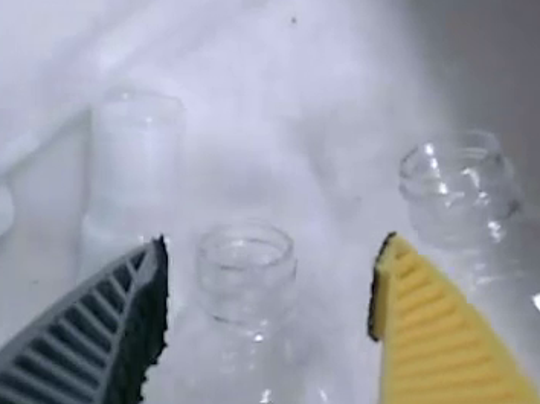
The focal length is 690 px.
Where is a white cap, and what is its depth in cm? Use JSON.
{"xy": [135, 134], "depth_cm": 14.5}
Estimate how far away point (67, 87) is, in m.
0.14
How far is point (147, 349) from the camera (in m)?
0.11
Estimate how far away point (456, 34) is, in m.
0.14
